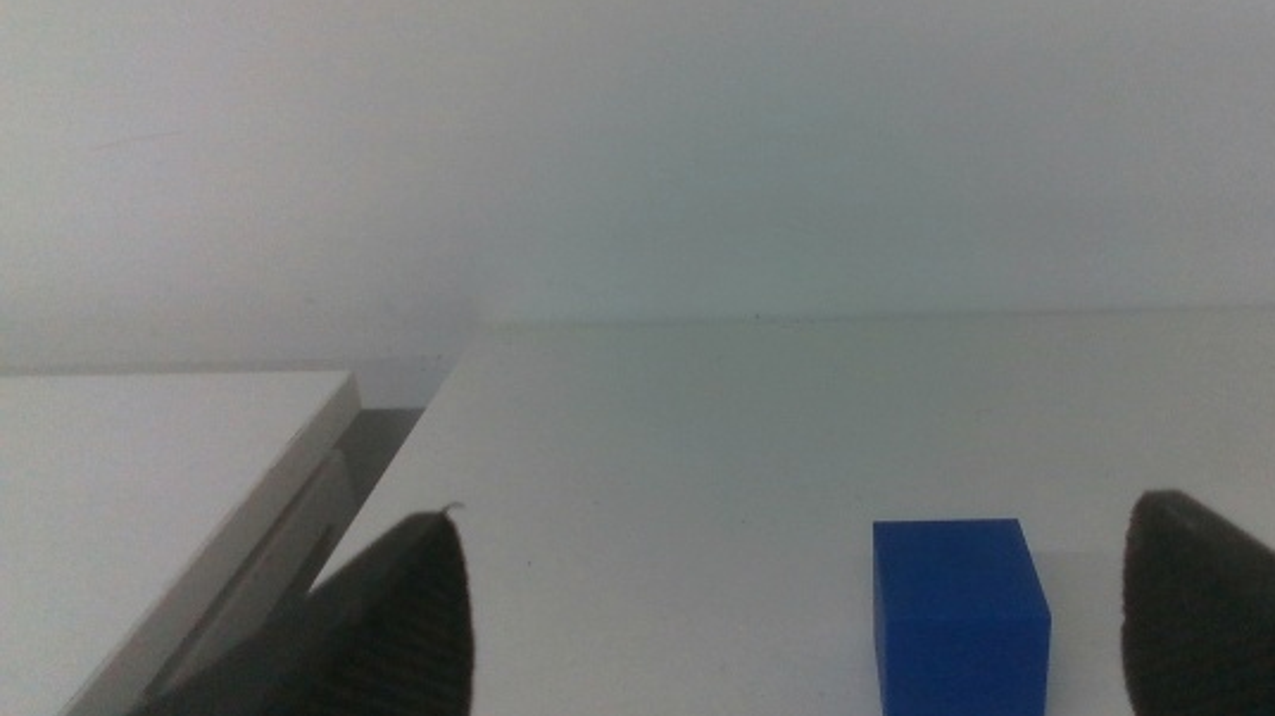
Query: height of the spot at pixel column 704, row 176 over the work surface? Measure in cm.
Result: 9.0 centimetres
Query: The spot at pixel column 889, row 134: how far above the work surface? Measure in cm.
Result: 11.0 centimetres
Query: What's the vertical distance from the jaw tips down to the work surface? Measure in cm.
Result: 19.5 centimetres
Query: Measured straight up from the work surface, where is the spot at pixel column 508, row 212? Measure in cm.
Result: 7.2 centimetres
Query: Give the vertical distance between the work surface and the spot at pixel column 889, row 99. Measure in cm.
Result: 13.0 centimetres
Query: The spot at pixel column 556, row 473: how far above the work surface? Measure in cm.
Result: 0.0 centimetres
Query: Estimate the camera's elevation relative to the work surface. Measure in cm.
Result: 27.3 centimetres
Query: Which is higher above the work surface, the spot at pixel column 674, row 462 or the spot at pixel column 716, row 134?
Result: the spot at pixel column 716, row 134
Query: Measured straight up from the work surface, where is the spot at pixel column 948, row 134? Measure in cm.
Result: 10.9 centimetres
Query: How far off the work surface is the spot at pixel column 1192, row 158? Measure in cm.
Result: 9.0 centimetres
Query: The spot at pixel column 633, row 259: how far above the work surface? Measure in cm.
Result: 4.0 centimetres
